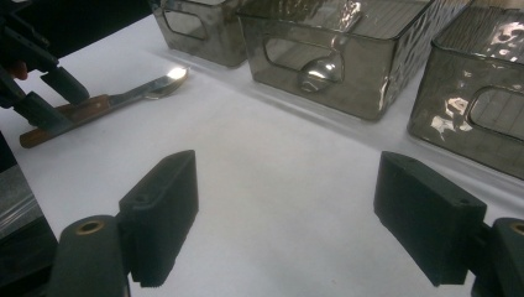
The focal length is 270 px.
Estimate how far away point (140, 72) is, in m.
0.371
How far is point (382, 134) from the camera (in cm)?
22.5
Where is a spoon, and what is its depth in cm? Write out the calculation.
Location: (103, 104)
Edge pixels: (20, 136), (186, 73)
Size in the image = sqrt((186 - 20)^2 + (136 - 73)^2) = 178 px
Actual size: about 19.5 cm
Distance = focal length * actual size / size in the image = 270 * 19.5 / 178 = 29.6 cm
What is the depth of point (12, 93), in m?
0.229
